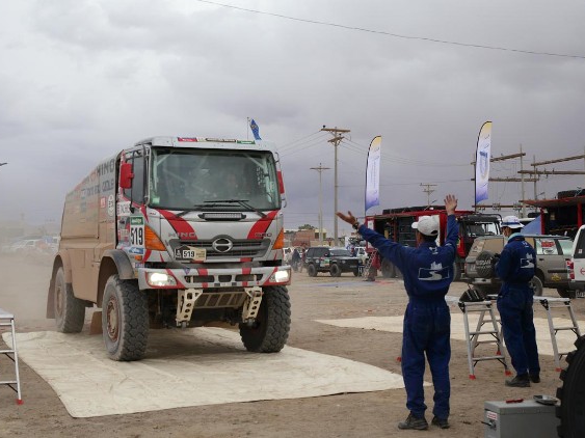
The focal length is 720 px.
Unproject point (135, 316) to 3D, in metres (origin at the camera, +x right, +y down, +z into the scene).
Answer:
(-2.14, 1.32, 9.75)

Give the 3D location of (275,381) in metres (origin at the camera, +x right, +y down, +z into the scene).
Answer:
(-0.20, 1.95, 8.62)

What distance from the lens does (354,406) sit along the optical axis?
735 centimetres

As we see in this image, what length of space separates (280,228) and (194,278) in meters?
1.47

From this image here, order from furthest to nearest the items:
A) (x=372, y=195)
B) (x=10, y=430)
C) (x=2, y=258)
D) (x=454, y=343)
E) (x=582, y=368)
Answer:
(x=2, y=258), (x=372, y=195), (x=454, y=343), (x=10, y=430), (x=582, y=368)

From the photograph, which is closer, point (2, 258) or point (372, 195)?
point (372, 195)

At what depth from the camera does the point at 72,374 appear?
910 centimetres

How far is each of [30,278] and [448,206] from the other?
29034 mm

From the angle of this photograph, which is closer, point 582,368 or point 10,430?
point 582,368

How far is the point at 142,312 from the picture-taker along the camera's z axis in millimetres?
9853

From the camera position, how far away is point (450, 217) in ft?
22.9

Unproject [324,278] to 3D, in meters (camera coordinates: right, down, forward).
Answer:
(1.64, 3.04, 36.59)

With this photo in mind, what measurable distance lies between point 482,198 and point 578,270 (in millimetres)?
17185

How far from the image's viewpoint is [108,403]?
24.3ft

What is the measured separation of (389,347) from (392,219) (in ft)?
79.9

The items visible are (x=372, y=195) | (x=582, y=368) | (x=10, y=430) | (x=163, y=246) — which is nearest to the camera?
(x=582, y=368)

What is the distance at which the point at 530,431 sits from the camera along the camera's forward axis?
5375 millimetres

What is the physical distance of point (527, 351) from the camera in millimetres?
8543

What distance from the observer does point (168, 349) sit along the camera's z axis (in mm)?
11580

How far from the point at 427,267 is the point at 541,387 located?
288 centimetres

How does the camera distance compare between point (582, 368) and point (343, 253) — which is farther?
point (343, 253)

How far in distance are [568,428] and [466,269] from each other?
19.8 m

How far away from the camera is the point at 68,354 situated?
10.8 meters
